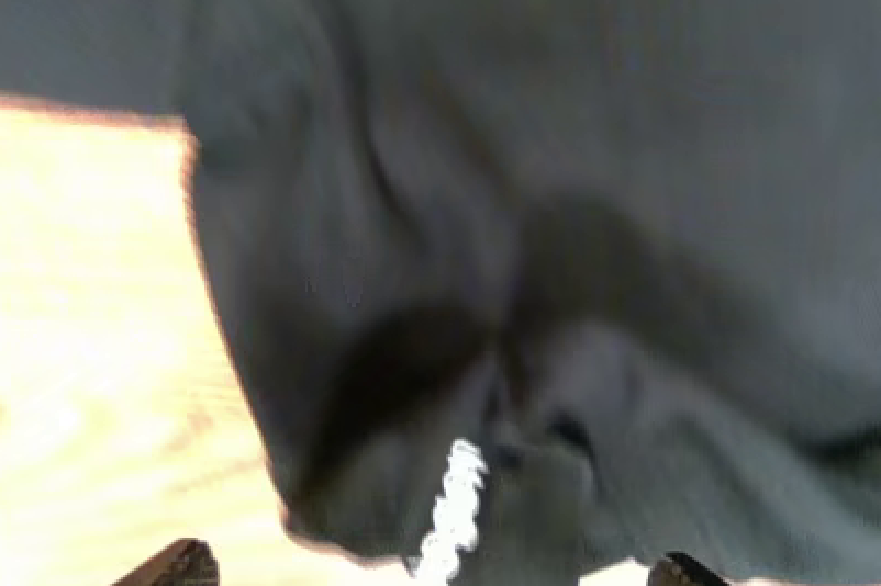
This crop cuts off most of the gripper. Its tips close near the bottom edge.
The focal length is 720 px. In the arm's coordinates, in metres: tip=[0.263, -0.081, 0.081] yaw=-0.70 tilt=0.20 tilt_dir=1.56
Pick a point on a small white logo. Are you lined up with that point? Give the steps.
Small white logo: pixel (449, 541)
Spot straight below the gripper: (477, 359)
Gap right in the picture: about -0.006 m
Gap up in the picture: about -0.051 m
Picture right, in the arm's axes = (cos(yaw), sin(yaw)) = (cos(-0.70), sin(-0.70)) = (0.765, -0.644)
Picture up, in the arm's axes = (-sin(yaw), cos(yaw)) = (0.644, 0.765)
Move = gap right * picture right + gap up * picture up = -0.006 * (0.765, -0.644) + (-0.051) * (0.644, 0.765) = (-0.037, -0.035) m
Target = tip + move = (0.263, -0.081) + (-0.037, -0.035) = (0.226, -0.116) m
Distance to move = sqrt((-0.037)^2 + (-0.035)^2) = 0.051 m
Lined up (within 0.02 m)? 0.051 >= 0.02, so no
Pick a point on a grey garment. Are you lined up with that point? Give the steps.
Grey garment: pixel (664, 196)
Spot straight below the gripper: (477, 359)
Gap right in the picture: about 0.040 m
Gap up in the picture: about 0.042 m
Picture right, in the arm's axes = (cos(yaw), sin(yaw)) = (cos(-0.70), sin(-0.70)) = (0.765, -0.644)
Picture up, in the arm's axes = (-sin(yaw), cos(yaw)) = (0.644, 0.765)
Move = gap right * picture right + gap up * picture up = 0.040 * (0.765, -0.644) + 0.042 * (0.644, 0.765) = (0.058, 0.006) m
Target = tip + move = (0.263, -0.081) + (0.058, 0.006) = (0.321, -0.075) m
Distance to move = sqrt(0.058^2 + 0.006^2) = 0.058 m
Lined up (within 0.02 m)? 0.058 >= 0.02, so no
